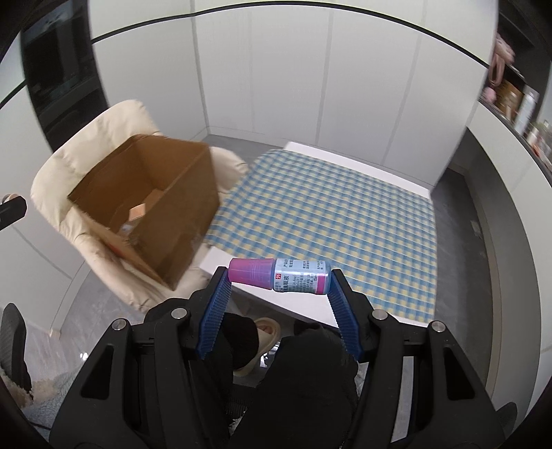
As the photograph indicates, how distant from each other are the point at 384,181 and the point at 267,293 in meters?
0.512

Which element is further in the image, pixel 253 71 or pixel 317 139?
pixel 317 139

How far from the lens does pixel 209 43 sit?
1012 mm

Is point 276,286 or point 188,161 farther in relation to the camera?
point 188,161

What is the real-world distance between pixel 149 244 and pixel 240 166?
35.0cm

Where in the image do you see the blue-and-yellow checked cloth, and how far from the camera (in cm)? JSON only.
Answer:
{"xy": [328, 207], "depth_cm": 55.7}

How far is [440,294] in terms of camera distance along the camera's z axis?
0.823 m

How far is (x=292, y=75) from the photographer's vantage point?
1059mm

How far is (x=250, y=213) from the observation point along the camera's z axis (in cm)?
54.1

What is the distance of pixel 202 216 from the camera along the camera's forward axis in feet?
1.612

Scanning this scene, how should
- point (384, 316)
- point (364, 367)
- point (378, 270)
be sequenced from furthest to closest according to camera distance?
point (364, 367)
point (378, 270)
point (384, 316)

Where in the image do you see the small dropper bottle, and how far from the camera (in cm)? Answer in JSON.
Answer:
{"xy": [279, 276], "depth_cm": 10.8}

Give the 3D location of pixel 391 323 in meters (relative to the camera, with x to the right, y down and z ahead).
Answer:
(0.043, 0.039, 0.064)

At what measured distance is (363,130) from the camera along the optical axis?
45.91 inches

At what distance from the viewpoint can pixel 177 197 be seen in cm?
37.4

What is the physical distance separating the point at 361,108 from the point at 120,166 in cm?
121.6

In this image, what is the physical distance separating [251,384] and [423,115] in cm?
157.2

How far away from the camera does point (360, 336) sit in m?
0.064

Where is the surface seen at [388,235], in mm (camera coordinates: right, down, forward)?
(291, 45, 505)
